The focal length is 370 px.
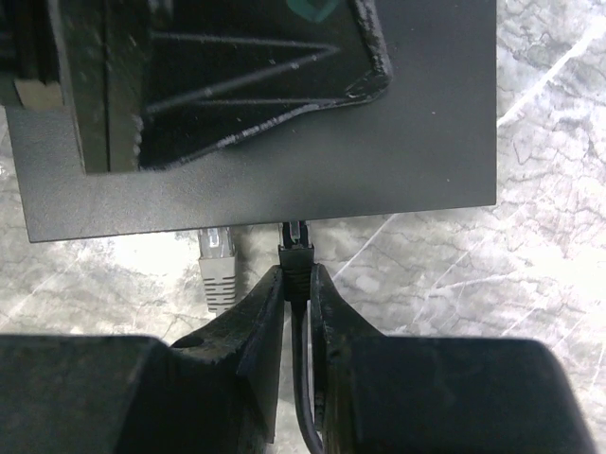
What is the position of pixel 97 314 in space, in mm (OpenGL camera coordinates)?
(-86, -36, -149)

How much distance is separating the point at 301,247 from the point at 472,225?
0.246 feet

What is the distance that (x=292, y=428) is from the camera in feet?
0.535

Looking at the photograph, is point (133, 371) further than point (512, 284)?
No

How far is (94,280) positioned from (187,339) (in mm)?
95

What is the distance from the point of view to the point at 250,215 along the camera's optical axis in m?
0.128

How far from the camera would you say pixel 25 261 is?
0.144m

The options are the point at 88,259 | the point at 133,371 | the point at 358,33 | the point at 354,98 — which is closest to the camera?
the point at 133,371

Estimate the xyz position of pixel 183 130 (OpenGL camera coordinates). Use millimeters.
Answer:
(-29, 21, -84)

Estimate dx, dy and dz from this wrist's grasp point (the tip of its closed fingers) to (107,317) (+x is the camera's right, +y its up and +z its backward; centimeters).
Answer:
(-7.7, -1.9, 0.0)

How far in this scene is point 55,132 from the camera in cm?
11.9

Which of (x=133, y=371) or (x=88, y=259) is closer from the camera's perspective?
(x=133, y=371)

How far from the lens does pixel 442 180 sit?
128 mm

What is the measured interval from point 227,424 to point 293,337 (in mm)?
84

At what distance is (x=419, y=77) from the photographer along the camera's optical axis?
122mm

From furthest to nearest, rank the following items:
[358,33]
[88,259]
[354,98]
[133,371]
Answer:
[88,259]
[354,98]
[358,33]
[133,371]

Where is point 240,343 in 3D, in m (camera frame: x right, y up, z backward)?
(-0.013, -0.023, -0.071)

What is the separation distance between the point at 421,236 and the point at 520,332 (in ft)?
0.216

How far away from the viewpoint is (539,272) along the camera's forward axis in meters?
0.165

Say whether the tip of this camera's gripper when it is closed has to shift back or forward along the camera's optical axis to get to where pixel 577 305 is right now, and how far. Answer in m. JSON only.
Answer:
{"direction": "forward", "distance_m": 0.019}

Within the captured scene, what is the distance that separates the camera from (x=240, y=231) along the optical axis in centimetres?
15.0

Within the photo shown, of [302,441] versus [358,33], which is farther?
[302,441]

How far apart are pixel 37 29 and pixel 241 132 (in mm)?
43

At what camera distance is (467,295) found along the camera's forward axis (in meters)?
0.163

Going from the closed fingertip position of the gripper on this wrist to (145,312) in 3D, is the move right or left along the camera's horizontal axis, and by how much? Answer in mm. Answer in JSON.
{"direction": "left", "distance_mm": 62}

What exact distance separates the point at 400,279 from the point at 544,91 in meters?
0.100

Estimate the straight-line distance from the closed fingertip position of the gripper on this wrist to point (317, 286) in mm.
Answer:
35
